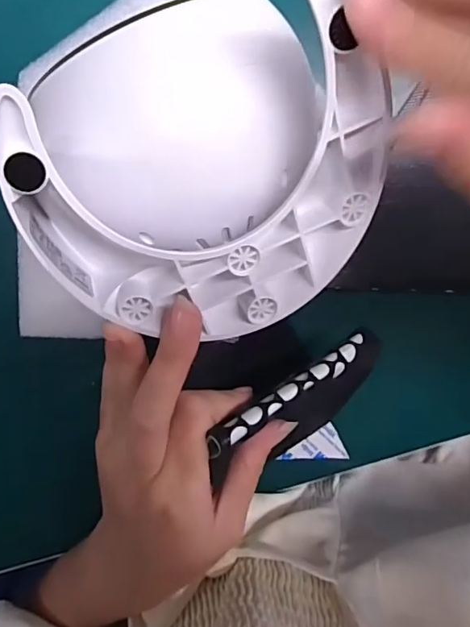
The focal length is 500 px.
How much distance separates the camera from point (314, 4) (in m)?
0.132

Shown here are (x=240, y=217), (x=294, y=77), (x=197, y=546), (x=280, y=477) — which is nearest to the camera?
(x=294, y=77)

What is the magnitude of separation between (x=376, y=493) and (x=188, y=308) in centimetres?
19.9

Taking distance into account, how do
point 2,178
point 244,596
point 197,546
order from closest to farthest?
point 2,178 → point 197,546 → point 244,596

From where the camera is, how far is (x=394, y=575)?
224mm

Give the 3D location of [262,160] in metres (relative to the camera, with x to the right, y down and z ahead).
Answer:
(0.009, -0.053, 0.173)

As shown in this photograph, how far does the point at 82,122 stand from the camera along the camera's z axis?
16.7 cm

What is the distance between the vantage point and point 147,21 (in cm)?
15.6

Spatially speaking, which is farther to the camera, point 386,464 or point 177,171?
point 386,464

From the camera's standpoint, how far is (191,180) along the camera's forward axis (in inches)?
6.96

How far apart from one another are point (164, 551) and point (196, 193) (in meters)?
0.141

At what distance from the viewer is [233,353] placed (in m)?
0.282

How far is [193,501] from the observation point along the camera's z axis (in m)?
0.196

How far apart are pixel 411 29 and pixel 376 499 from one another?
252 mm

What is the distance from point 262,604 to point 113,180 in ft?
0.667

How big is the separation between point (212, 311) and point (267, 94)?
0.251 ft

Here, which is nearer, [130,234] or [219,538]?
[130,234]

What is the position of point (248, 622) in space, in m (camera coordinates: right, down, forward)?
(0.006, 0.136, 0.222)

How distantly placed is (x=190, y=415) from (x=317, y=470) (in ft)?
0.508

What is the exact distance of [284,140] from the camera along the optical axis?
0.557 ft

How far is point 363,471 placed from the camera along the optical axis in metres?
0.323

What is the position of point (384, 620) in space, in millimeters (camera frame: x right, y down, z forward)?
(65, 133, 222)

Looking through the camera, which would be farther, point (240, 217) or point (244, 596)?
point (244, 596)
